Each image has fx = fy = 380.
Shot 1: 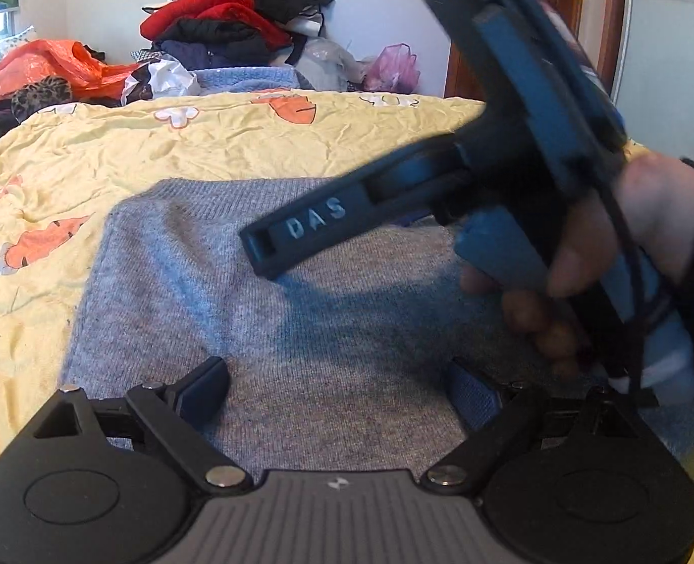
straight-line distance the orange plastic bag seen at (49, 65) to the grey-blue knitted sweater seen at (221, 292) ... 0.90 metres
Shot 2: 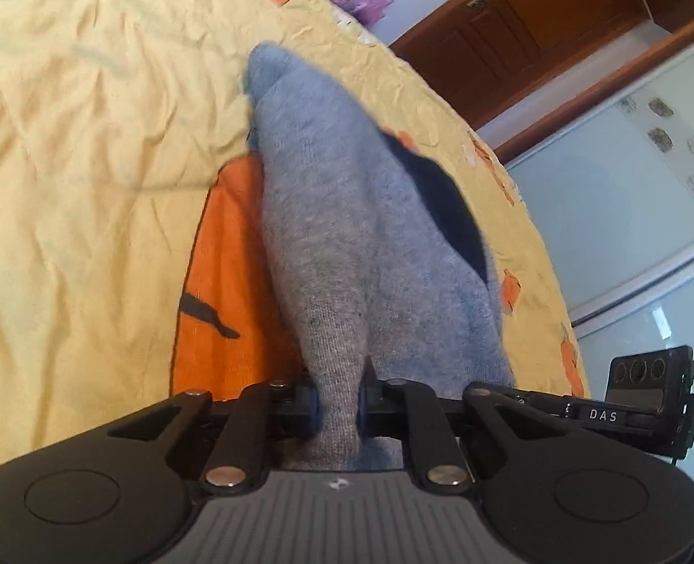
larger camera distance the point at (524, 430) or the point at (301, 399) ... the point at (301, 399)
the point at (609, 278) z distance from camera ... 0.94 metres
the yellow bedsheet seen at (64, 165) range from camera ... 0.11 metres
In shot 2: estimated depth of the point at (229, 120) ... 0.20 metres
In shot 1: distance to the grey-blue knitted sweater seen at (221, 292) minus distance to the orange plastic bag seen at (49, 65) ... -0.39 metres
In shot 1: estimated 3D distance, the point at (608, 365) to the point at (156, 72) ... 0.87 metres
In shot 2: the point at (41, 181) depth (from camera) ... 0.10 metres
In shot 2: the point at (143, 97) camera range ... 0.16 metres
